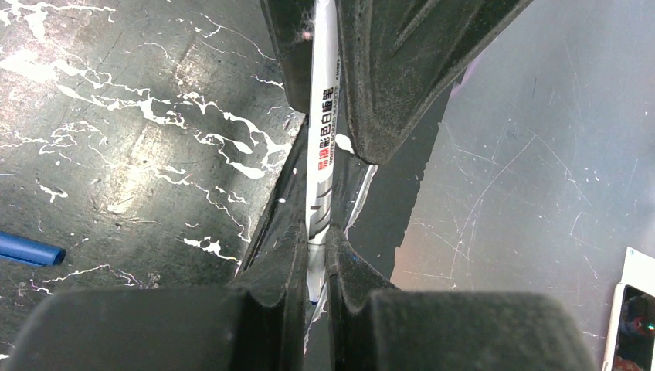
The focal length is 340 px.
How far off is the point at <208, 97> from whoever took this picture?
0.254 m

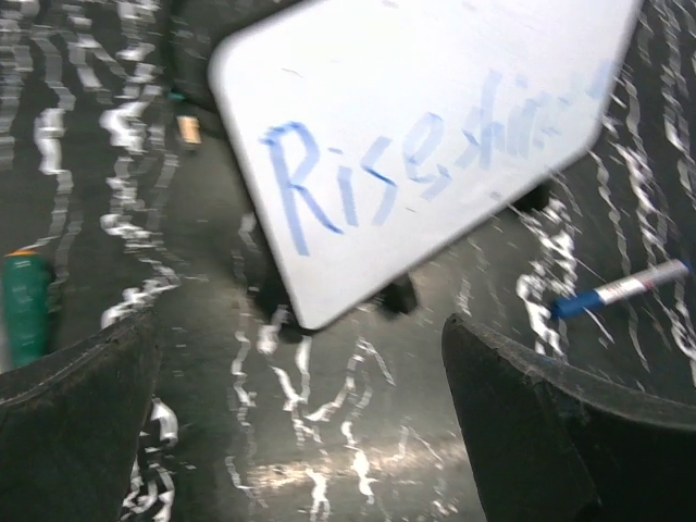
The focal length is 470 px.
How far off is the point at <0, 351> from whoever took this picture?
0.272 m

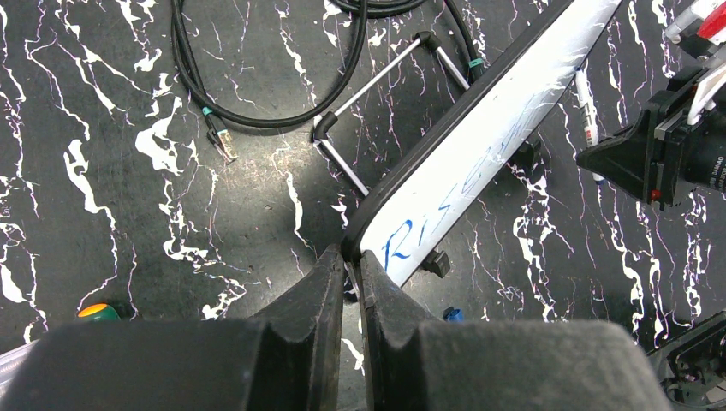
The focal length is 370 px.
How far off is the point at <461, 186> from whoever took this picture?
0.222 m

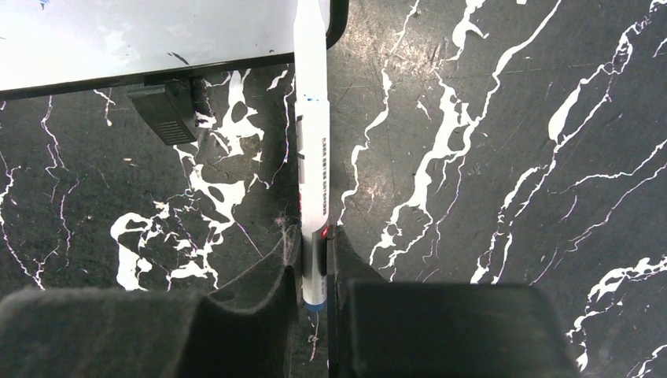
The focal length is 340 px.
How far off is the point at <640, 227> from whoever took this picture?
0.203 m

